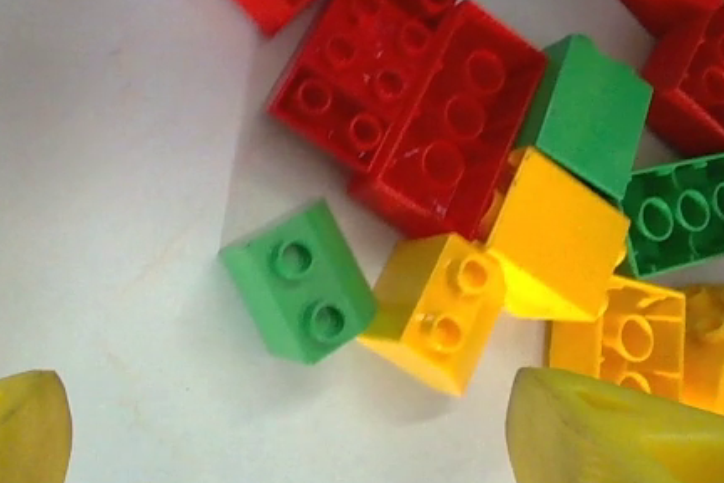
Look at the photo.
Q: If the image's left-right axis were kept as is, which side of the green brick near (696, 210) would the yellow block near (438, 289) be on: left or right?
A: left
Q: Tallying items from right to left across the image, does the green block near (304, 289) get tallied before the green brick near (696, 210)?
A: no
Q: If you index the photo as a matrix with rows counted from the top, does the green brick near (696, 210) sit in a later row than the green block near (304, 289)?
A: no
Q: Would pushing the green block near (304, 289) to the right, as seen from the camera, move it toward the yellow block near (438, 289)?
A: yes
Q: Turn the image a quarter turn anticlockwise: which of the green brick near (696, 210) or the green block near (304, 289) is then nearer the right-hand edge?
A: the green block
